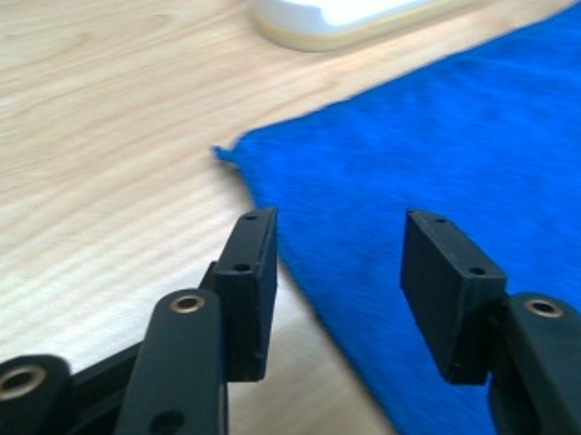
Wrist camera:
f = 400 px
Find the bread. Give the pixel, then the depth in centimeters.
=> No bread visible.
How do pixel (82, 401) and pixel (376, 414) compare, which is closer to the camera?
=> Pixel (82, 401).
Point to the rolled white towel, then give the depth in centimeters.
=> Not in this picture.
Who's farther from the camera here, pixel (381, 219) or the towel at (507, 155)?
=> The towel at (507, 155).
